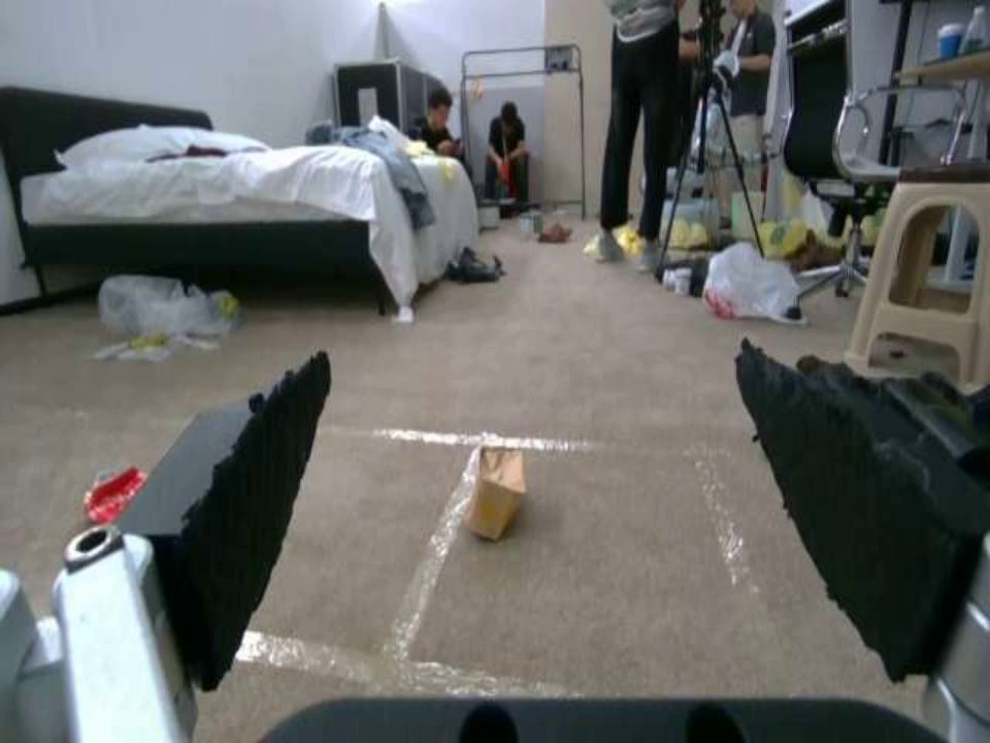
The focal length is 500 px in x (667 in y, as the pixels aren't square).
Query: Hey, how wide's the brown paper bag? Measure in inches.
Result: 3.7 inches.
